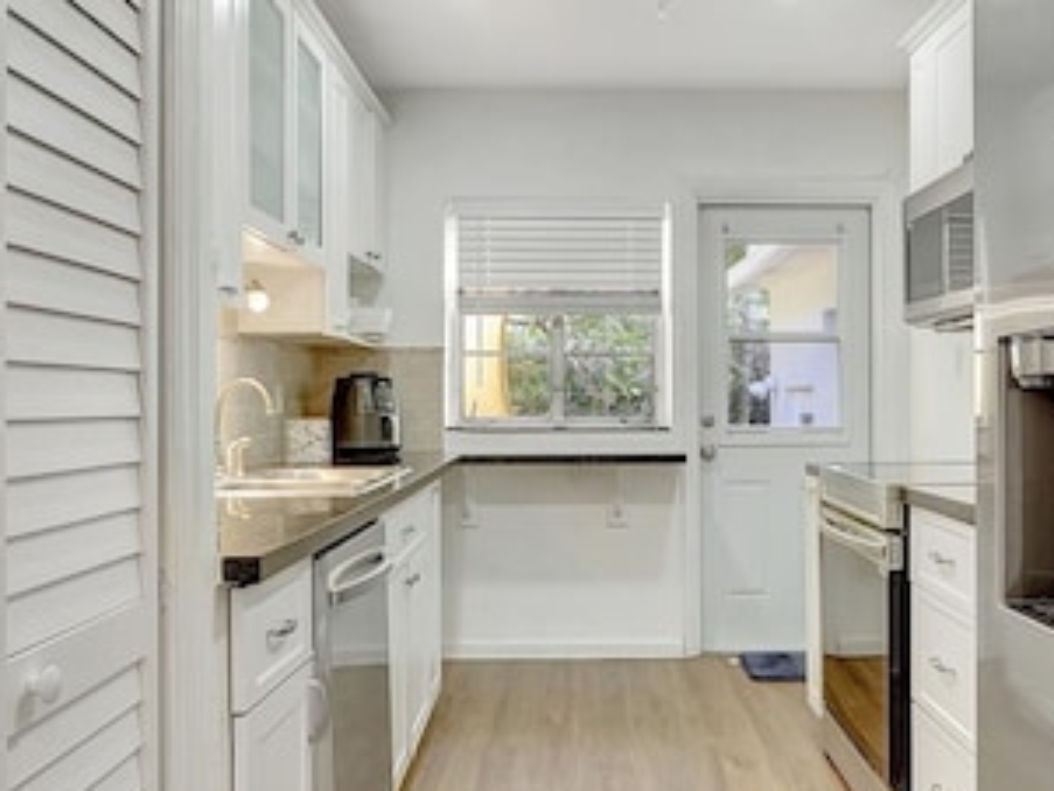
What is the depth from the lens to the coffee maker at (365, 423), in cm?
353.3
